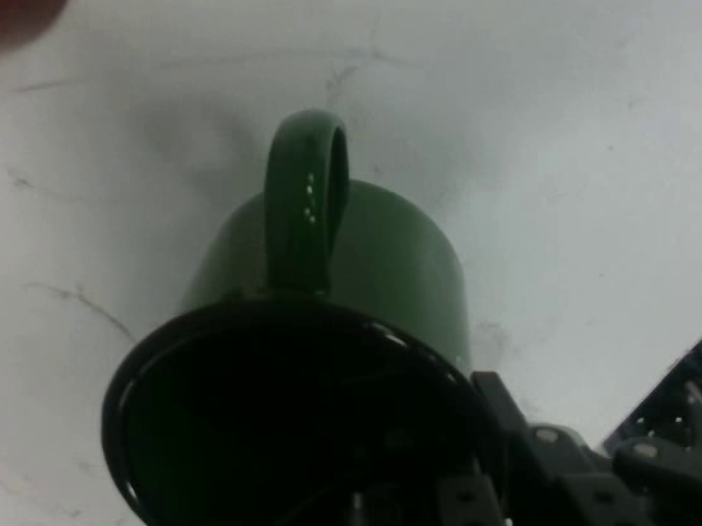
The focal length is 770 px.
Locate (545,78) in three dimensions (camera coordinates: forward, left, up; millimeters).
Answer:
(260, -65, 61)

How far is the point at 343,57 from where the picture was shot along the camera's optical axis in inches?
10.47

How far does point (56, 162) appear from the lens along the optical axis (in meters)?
0.294

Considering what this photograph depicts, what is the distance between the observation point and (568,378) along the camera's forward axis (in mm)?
299

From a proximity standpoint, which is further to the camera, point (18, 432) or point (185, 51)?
point (18, 432)

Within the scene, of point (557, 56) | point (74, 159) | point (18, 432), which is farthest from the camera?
point (18, 432)

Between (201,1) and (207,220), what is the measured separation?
7.9 centimetres

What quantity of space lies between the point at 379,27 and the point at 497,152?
0.193 feet

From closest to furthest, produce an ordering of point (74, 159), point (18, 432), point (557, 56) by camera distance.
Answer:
point (557, 56) → point (74, 159) → point (18, 432)

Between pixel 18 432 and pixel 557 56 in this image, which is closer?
pixel 557 56

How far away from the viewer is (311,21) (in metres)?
0.263

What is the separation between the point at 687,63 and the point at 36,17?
0.726 ft

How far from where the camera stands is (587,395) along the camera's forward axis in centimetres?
30.0

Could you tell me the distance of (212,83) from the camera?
0.275 meters

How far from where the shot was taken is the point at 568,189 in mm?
272

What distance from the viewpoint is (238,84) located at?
0.274 m

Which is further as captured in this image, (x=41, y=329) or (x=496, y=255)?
(x=41, y=329)

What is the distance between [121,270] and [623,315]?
0.194m

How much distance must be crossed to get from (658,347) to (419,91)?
5.09 inches

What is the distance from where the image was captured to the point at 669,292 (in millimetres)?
281

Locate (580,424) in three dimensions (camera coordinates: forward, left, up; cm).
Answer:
(30.6, -9.0, -6.4)

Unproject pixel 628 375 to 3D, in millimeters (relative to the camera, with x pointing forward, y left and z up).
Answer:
(295, -105, -42)

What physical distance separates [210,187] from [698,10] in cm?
17.5
